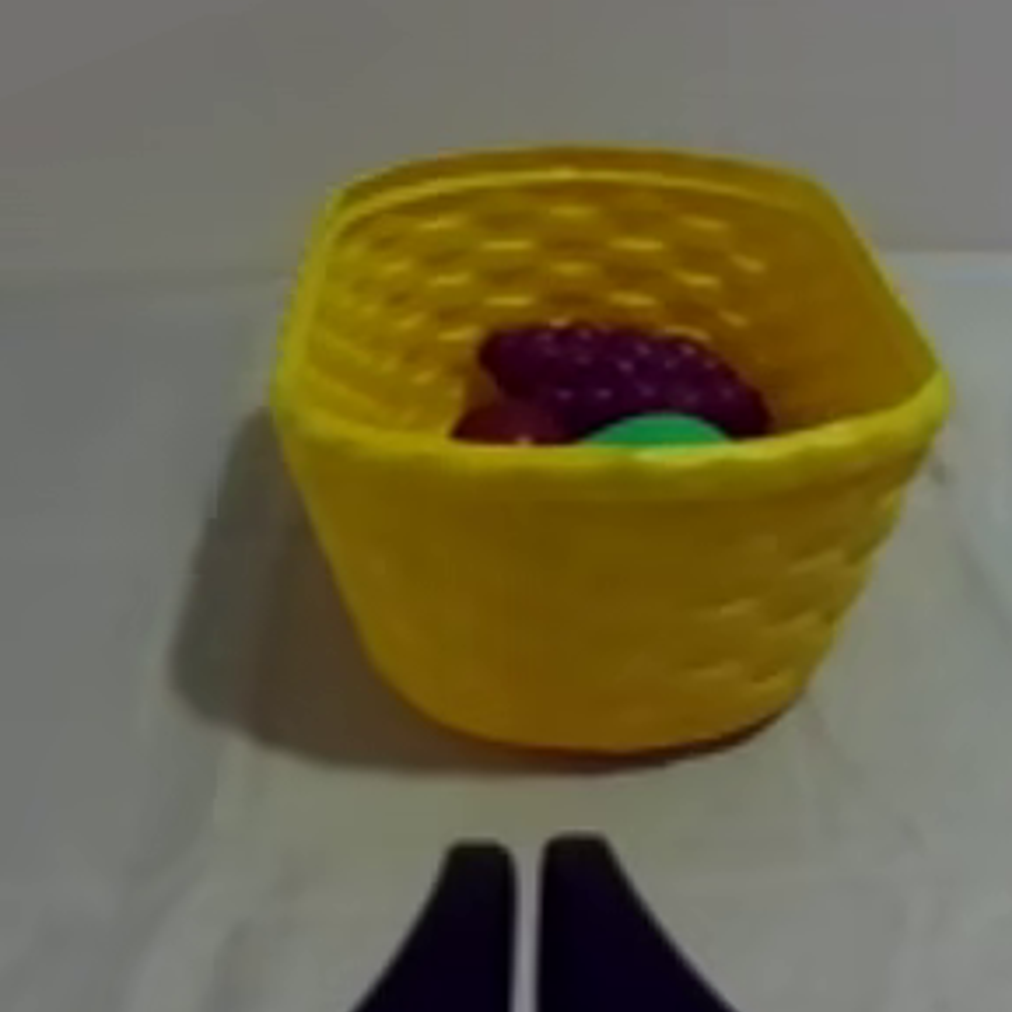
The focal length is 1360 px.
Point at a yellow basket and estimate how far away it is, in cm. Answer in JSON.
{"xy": [604, 590], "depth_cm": 34.8}
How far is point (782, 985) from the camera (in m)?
0.328
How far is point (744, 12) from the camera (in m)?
0.611
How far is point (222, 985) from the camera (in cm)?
33.7
